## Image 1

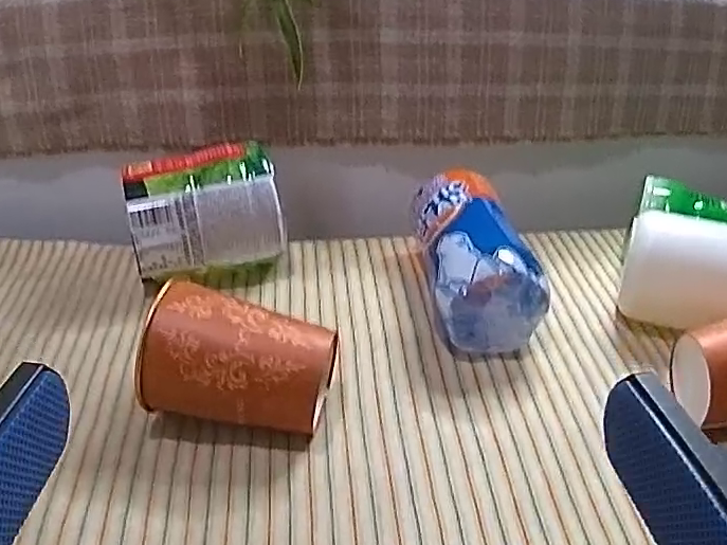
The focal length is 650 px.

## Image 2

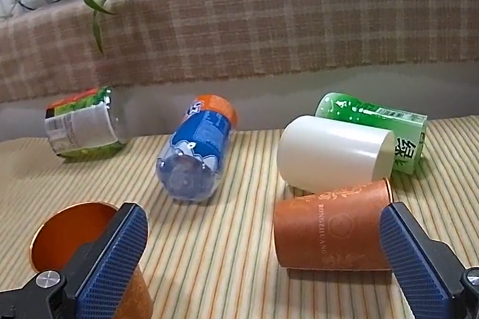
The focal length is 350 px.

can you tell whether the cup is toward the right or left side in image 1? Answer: left
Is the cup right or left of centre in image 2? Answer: right
